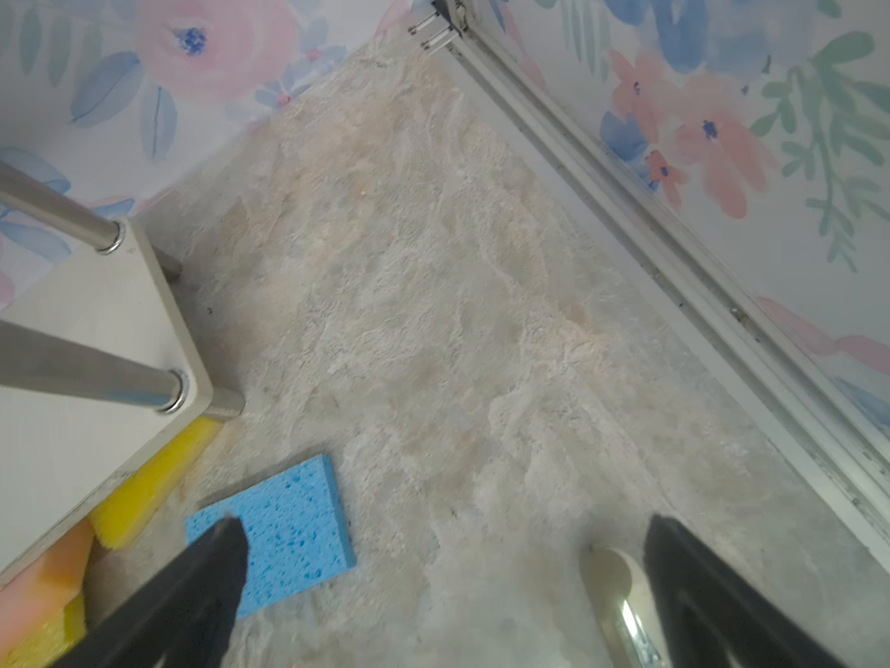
[request] If you stuck a marker halfway between the blue sponge at pixel <290, 510> and the tan-yellow sponge at pixel <125, 513>, which side of the marker would the blue sponge at pixel <290, 510> be on, left or right?
[reply] right
[request] For a viewer looking at a mirror reflection of this photo, which item sits on the left-hand side, the blue sponge at pixel <290, 510> or the tan-yellow sponge at pixel <125, 513>?
[reply] the blue sponge
